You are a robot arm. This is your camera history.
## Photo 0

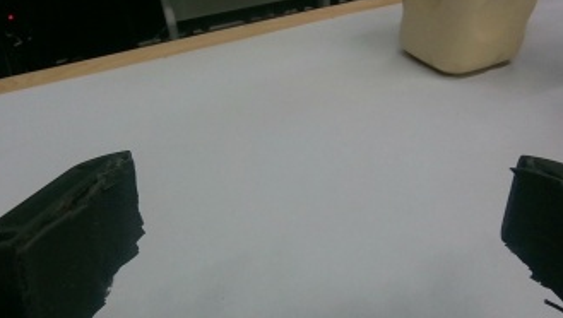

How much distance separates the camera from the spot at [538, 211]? 0.079 metres.
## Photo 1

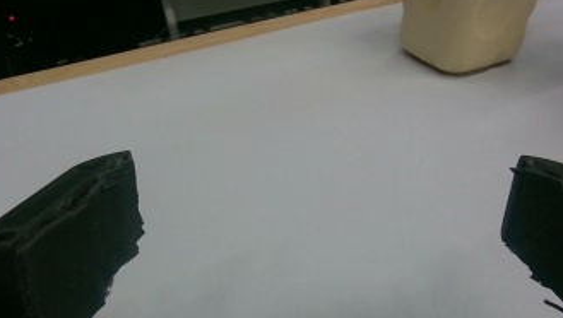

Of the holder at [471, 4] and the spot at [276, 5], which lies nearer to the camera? The holder at [471, 4].
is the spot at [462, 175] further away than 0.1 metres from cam Yes.
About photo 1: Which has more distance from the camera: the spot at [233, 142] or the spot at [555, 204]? The spot at [233, 142].
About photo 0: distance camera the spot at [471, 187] 0.206 metres.
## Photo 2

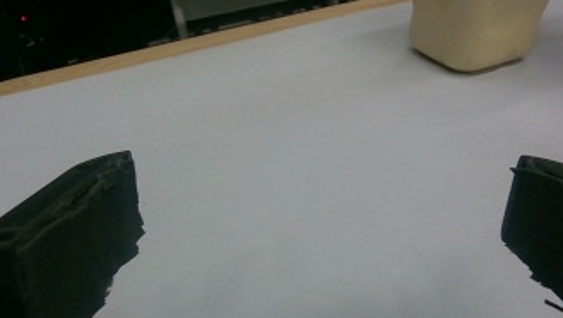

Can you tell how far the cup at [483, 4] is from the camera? 0.261 metres.
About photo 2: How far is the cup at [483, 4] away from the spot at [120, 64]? 0.368 metres.
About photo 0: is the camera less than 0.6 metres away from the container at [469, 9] Yes.
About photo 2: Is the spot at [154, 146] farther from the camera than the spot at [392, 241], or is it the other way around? The spot at [154, 146].
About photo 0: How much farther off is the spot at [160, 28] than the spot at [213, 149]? 1.365 metres.
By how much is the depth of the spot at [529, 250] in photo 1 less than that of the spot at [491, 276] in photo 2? 0.080 metres.
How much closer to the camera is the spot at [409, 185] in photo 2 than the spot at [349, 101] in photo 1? 0.076 metres.
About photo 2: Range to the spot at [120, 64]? 0.424 metres.
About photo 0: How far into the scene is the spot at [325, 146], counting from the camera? 0.244 metres.
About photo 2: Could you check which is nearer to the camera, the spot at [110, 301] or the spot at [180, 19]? The spot at [110, 301].
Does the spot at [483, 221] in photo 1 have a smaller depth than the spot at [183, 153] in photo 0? Yes.
